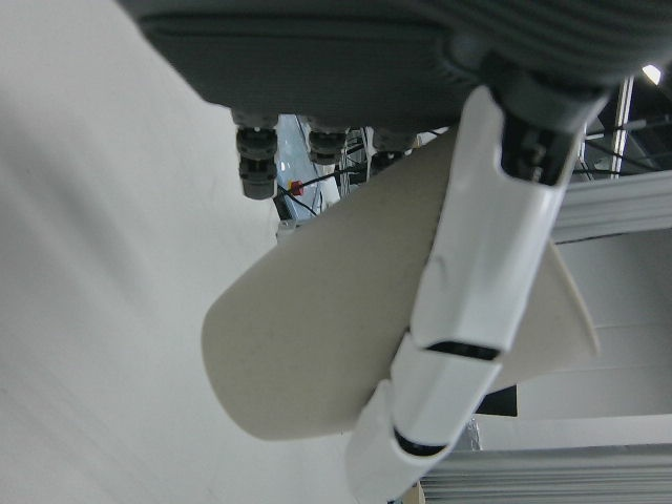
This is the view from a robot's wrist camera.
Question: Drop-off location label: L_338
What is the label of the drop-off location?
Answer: The drop-off location label is L_338.

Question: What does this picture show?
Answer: A robotic hand with white and black finger segments is next to a plain, pale cup-like object above a white surface, with cables and other items in the background.

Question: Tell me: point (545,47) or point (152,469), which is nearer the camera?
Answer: point (545,47)

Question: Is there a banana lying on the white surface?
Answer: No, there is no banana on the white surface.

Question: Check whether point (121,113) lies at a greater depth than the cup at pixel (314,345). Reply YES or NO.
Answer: YES

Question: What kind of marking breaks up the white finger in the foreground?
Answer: Dark bands break up the white finger at its joints.

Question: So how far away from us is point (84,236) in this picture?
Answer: 29.5 centimeters

